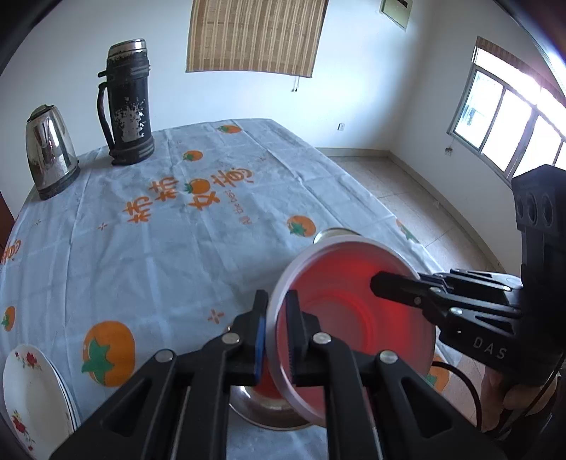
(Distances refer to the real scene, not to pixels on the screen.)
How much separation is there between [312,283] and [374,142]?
3.283 metres

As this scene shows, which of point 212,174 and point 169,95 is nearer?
point 212,174

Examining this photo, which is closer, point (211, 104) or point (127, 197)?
point (127, 197)

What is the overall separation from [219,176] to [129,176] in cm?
22.8

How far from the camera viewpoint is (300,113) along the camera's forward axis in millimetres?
1946

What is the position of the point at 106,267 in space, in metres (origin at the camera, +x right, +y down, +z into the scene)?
(-0.263, 0.039, 0.256)

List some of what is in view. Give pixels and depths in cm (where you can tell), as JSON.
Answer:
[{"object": "red bowl", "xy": [354, 311], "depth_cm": 15.9}, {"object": "steel bowl", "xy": [269, 410]}, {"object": "bench", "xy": [159, 248], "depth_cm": 29.9}]

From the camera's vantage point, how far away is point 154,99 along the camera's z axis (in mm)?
1223

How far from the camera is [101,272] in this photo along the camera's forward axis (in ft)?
0.814

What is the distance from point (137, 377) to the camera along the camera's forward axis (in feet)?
0.168

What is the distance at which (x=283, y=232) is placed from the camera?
364 millimetres

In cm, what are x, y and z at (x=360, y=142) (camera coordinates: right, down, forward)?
(114.8, -137.2, 259.8)

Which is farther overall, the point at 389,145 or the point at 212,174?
the point at 389,145

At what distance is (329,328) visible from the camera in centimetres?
15.4

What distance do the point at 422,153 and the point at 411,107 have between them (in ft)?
2.455

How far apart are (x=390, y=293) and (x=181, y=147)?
608mm

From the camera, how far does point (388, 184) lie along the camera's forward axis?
2408mm

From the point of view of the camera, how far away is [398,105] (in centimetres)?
232.6
